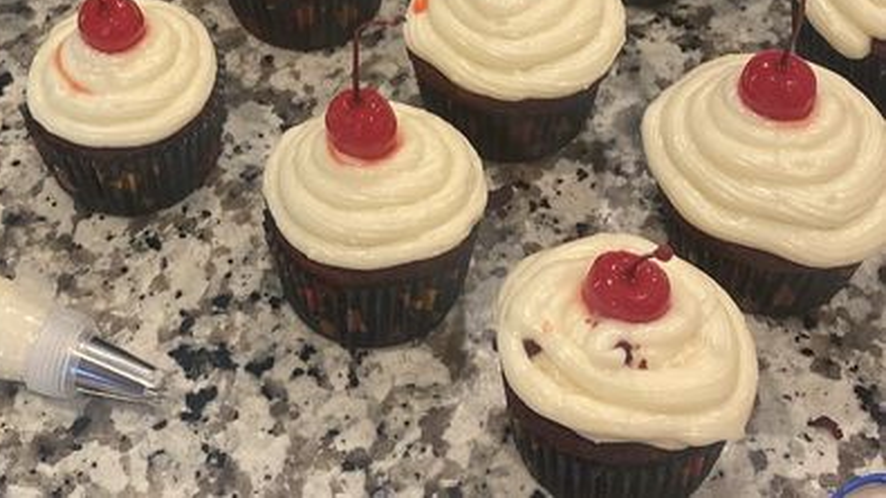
Quick one: is the white frosting swirl at (597,353) under 0.16 metres wide? Yes or no?
yes
Quick one: is the cupcake at (373,218) under 0.11 metres wide? Yes or no?
yes
In the real world, how wide is the piping tip? Report lengths in m.
about 0.014 metres
